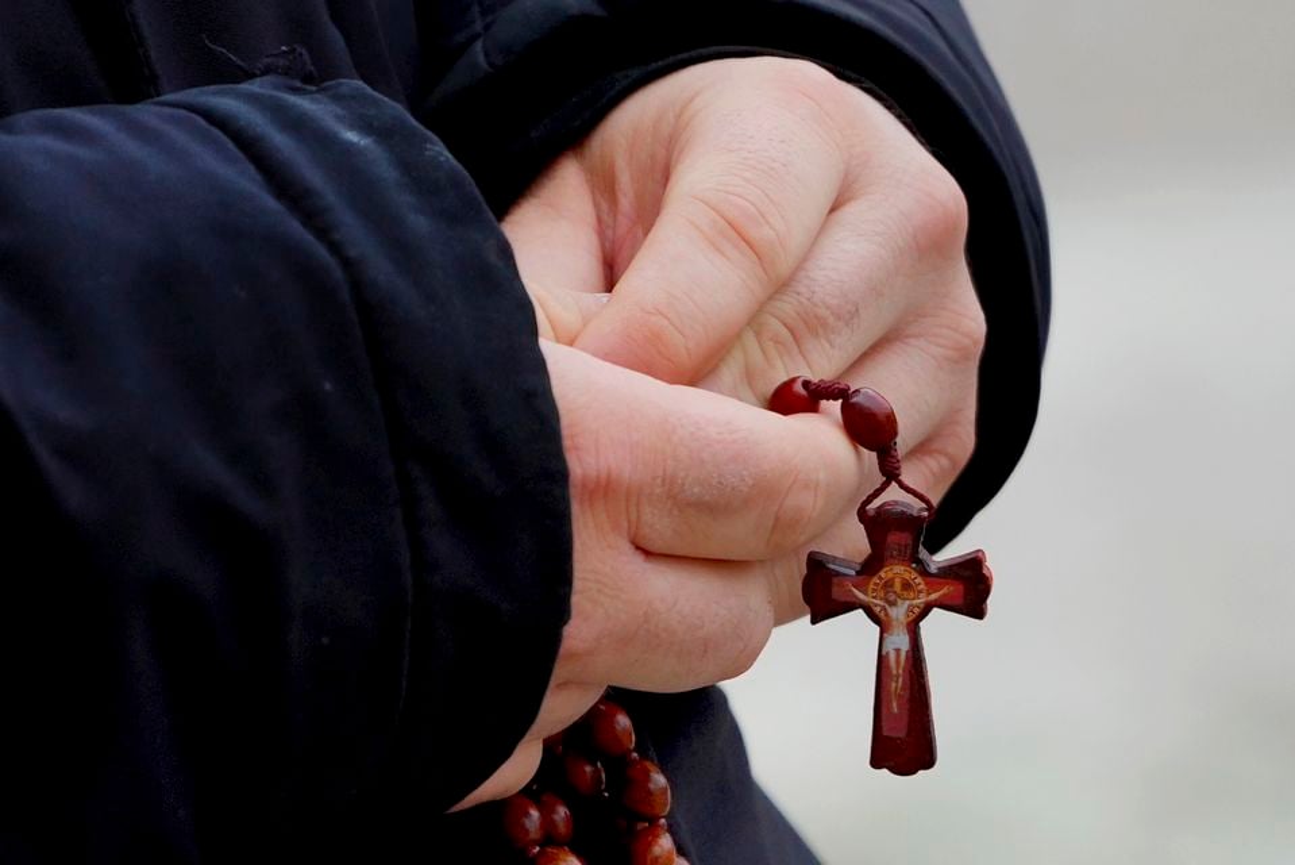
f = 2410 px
Q1. How broad is the crucifix @ (x=889, y=579) (inches)? Leave out the unit.
A1. 1.0

Q2. How far away does the crucifix @ (x=889, y=579) sit from the point where this was shot (inches)? Leave out the unit.
A2. 13.0

